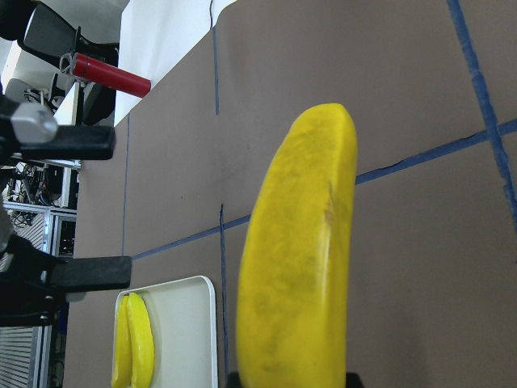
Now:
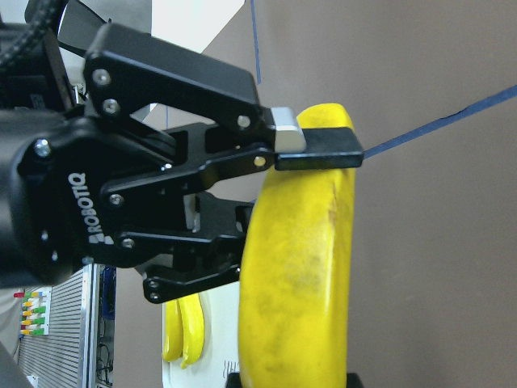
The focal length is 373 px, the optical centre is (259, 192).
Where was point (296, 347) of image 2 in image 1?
moved
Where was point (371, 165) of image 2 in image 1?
hidden
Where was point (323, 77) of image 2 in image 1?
[276, 114]
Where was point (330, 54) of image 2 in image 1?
[284, 93]
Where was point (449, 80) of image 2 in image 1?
[388, 132]
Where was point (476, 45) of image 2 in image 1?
[411, 102]
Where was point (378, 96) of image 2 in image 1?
hidden
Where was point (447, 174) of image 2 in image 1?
[383, 222]
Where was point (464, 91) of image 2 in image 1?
[400, 144]
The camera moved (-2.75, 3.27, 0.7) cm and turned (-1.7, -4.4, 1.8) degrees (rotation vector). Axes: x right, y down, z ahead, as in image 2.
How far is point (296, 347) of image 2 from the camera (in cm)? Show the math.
Match in image 1: it moved, so can't triangulate
Depth ≈ 11.5 cm
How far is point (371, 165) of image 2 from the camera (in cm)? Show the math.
Match in image 1: hidden, so can't triangulate
Depth ≈ 44.1 cm
